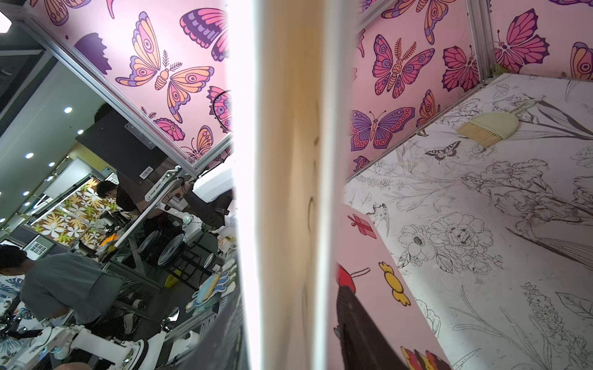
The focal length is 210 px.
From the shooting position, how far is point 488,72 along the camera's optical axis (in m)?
0.720

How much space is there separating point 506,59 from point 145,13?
108.1 cm

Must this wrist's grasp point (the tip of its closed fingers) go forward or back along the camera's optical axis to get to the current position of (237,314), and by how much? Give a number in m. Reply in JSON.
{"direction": "back", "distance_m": 0.025}

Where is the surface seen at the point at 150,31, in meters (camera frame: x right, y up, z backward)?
(-0.392, 0.390, -0.580)

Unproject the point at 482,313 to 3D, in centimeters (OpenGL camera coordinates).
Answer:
(33.2, -21.3, -36.1)

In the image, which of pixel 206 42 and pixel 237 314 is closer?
pixel 237 314

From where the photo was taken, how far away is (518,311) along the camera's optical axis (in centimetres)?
33.7

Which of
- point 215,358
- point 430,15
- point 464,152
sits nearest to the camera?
point 215,358

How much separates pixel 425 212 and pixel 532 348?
275 millimetres

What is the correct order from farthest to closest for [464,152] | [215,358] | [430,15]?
[430,15]
[464,152]
[215,358]

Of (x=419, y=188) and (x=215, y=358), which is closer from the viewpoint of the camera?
(x=215, y=358)

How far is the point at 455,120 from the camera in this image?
0.661 m

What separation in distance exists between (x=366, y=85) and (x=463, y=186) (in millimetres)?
409

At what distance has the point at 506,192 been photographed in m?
0.451

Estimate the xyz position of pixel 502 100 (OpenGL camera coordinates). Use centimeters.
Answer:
(61.0, 22.0, -60.1)

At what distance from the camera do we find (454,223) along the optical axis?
1.559 ft

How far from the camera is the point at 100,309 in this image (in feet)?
6.281

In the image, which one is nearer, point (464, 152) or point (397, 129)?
point (464, 152)

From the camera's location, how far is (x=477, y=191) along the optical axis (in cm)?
48.8

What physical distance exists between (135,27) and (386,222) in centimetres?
85.9

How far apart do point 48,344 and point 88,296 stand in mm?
1890

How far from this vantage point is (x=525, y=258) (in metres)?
0.370

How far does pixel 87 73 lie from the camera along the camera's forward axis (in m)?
0.588

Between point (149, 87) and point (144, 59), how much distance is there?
0.234ft

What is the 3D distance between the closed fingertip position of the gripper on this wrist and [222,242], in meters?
1.028

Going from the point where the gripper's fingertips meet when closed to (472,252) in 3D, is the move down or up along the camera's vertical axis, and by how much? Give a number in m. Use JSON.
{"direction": "down", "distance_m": 0.083}

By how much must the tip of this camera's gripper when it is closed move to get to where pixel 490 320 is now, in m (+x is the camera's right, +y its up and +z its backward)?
(0.335, -0.168, -0.254)
